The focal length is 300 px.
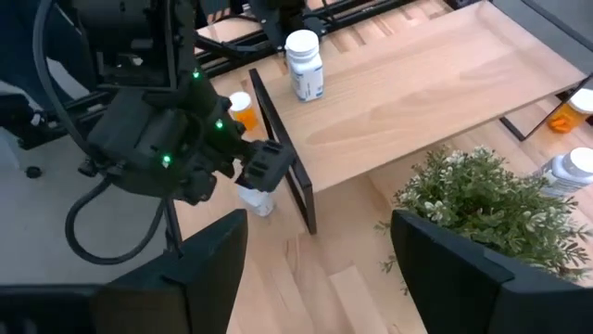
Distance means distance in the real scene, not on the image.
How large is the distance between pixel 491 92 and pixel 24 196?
2084 mm

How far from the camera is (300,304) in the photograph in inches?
17.11

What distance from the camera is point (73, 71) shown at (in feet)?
5.015

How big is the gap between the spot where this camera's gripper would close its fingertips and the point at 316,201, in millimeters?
403

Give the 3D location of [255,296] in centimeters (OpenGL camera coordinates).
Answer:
(-5.6, -19.0, -44.7)

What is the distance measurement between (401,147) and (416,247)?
0.310 meters

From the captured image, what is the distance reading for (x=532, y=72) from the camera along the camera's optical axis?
0.413 meters

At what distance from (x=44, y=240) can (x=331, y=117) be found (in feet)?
5.524

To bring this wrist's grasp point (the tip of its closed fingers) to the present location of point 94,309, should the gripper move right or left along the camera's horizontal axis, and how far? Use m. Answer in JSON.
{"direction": "left", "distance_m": 0.034}

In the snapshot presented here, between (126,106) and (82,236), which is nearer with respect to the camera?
(126,106)

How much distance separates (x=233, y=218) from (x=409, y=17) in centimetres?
76.5

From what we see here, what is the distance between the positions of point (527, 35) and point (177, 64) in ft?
1.659

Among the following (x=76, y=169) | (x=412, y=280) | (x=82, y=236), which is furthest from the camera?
(x=76, y=169)

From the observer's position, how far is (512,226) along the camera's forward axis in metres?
0.259

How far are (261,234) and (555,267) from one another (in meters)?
0.364

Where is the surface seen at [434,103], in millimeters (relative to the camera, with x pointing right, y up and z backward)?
(191, 87, -405)

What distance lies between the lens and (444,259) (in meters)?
0.075

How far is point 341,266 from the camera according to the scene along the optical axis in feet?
1.491

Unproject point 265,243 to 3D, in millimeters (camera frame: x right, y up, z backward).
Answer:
(-44, -121, -485)

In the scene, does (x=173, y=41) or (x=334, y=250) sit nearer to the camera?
(x=173, y=41)

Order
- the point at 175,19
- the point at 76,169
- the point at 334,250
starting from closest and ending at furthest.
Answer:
the point at 175,19, the point at 334,250, the point at 76,169

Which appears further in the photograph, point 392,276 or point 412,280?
point 392,276

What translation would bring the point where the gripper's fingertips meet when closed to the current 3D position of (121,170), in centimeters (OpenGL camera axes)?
(-13.9, 1.7, -11.6)

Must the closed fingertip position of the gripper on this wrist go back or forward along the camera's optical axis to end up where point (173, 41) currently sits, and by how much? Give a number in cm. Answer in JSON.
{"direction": "forward", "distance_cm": 11.3}

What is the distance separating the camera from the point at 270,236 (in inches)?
19.30

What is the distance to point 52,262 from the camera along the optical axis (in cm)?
139.3

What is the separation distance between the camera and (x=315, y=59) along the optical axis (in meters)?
0.371
